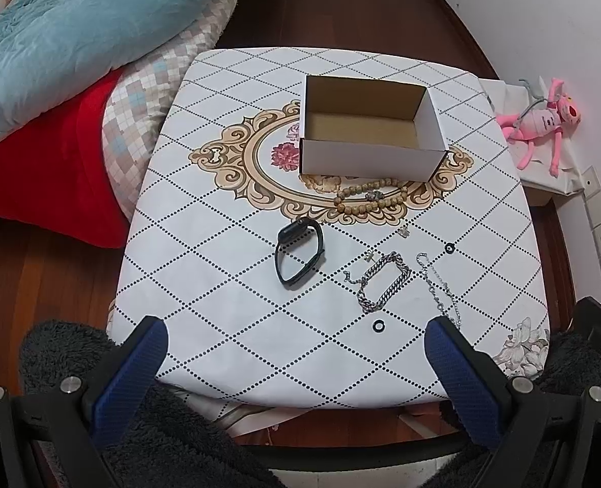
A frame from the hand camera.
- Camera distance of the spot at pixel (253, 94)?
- 45 centimeters or so.
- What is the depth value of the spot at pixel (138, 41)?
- The spot at pixel (138, 41) sits about 40 centimeters away.
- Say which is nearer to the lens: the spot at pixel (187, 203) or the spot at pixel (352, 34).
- The spot at pixel (187, 203), it seems.
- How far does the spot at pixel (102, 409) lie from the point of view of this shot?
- It's about 6 centimeters away.
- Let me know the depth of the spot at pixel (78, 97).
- Around 37 centimeters.
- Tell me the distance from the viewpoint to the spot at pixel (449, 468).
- The camera is 26 centimeters from the spot at pixel (449, 468).
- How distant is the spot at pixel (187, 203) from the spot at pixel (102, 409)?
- I'd say 34 centimeters.
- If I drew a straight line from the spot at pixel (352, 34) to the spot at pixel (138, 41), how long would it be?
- Around 117 centimeters.
